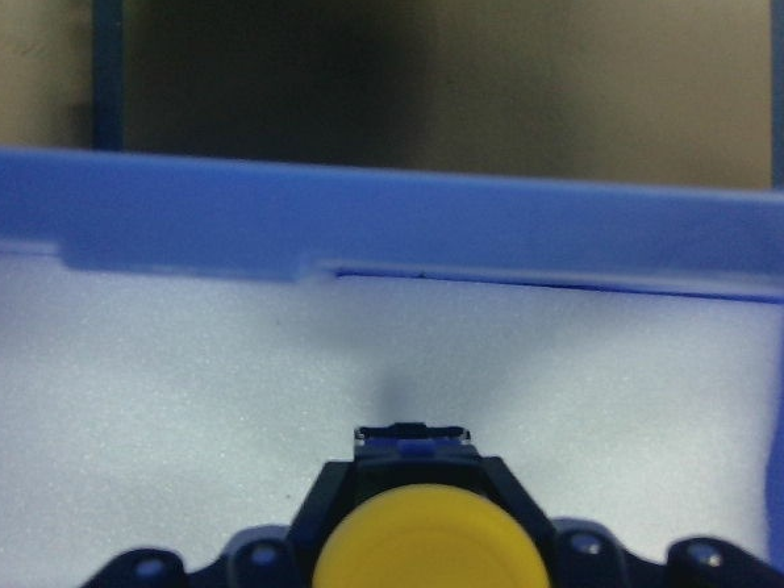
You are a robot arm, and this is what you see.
Question: How big is the gap between the gripper tips and the white foam? Report lengths in cm.
Answer: 9.4cm

Question: How big is the gap between the gripper tips and the yellow button? Report lengths in cm.
Answer: 5.5cm

